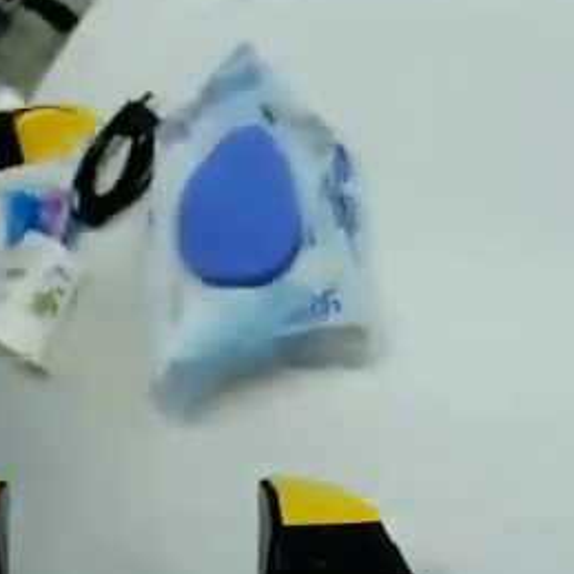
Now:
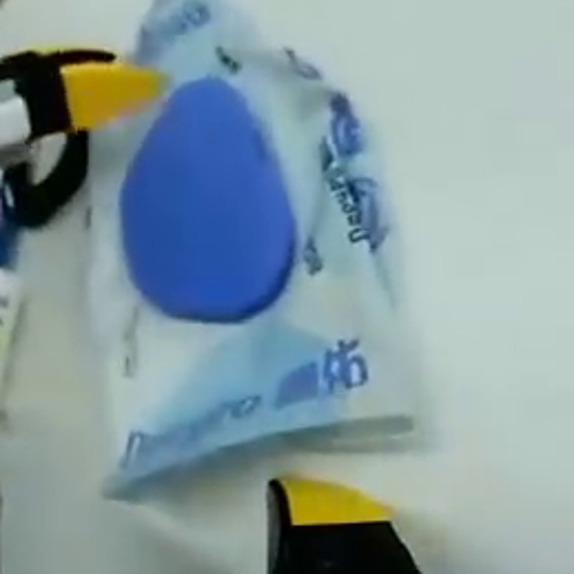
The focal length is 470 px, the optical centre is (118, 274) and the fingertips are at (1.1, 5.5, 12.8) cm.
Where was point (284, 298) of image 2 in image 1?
[288, 272]
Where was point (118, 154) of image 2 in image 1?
[177, 173]
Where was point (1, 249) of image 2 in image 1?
[66, 238]
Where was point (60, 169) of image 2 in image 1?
[121, 182]
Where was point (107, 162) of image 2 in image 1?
[167, 178]
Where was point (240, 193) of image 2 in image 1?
[267, 204]
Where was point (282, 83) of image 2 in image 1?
[304, 134]
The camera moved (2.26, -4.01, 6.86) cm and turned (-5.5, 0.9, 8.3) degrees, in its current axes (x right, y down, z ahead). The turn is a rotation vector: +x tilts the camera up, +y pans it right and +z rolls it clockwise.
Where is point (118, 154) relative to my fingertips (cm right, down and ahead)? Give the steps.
Same point in image 1: (177, 173)
Lens distortion: small
With the camera's turn undone = (177, 173) rotated by (5.5, -0.9, -8.3) degrees = (152, 118)
Shift in y = 118 − 154 = -36 px
Pixels from centre = 118 − 274 = -156 px
Depth = (focal length × move down − pixels from centre × move ahead) ÷ shift = (470 × (-4.01) − (-156) × 6.86) ÷ (-36) = (-1884.7 − (-1070.16)) ÷ (-36) = -814.54 ÷ (-36) = 22.6 cm
Right of the camera ≈ 0.0 cm
Down from the camera ≈ -5.9 cm
Offset = (right, down, depth) − fingertips = (0.0, -5.9, 22.6) − (1.1, 5.5, 12.8) = (-1.1, -11.4, 9.8) cm
Between the fingers? no
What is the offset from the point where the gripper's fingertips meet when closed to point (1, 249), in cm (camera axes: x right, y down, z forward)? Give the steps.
Same point in image 1: (66, 238)
Lens distortion: small
With the camera's turn undone = (66, 238) rotated by (5.5, -0.9, -8.3) degrees = (50, 201)
Shift in x = 50 − 1 = 49 px
Pixels from centre = 50 − 118 = -68 px
Depth = (focal length × move right − pixels from centre × move ahead) ÷ shift = (470 × 2.26 − (-68) × 6.86) ÷ 49 = (1062.2 − (-466.48)) ÷ 49 = 1528.68 ÷ 49 = 31.2 cm
Right of the camera ≈ -8.0 cm
Down from the camera ≈ -1.7 cm
Offset = (right, down, depth) − fingertips = (-8.0, -1.7, 31.2) − (1.1, 5.5, 12.8) = (-9.1, -7.2, 18.4) cm
Between the fingers? no
